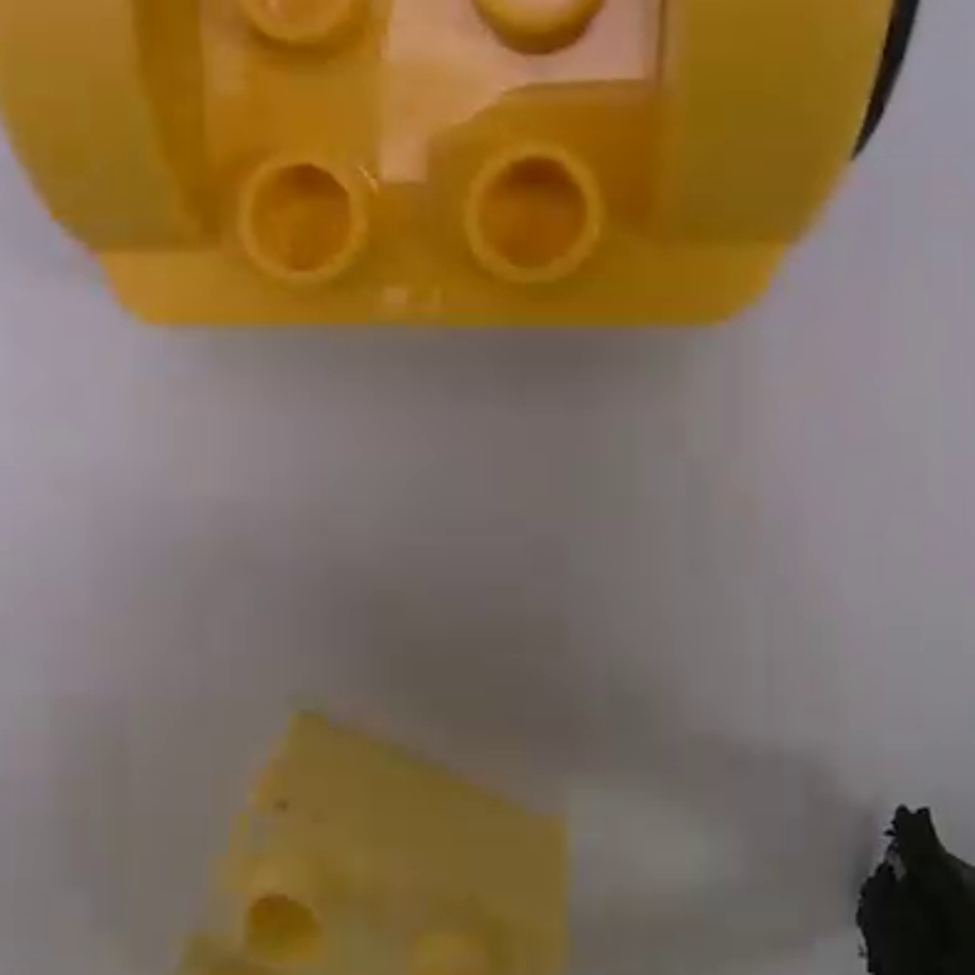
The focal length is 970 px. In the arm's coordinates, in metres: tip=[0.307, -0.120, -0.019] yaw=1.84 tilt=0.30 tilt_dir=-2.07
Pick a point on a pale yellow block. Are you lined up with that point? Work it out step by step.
Pale yellow block: pixel (375, 936)
Going straight down, the gripper lands at: (393, 896)
Error right in the image ≈ 0.000 m
Error up in the image ≈ 0.000 m
Image right, in the arm's axes = (cos(yaw), sin(yaw)) = (cos(1.84), sin(1.84)) = (-0.266, 0.964)
Image up, in the arm's axes = (-sin(yaw), cos(yaw)) = (-0.964, -0.266)
Move = error right × image right + error up × image up = 0.000 × (-0.266, 0.964) + 0.000 × (-0.964, -0.266) = (0.000, 0.000) m
Target = tip + move = (0.307, -0.120) + (0.000, 0.000) = (0.307, -0.120) m
Distance to move = √(0.000² + 0.000²) = 0.000 m
Lined up (within 0.02 m)? 0.000 < 0.02, so yes
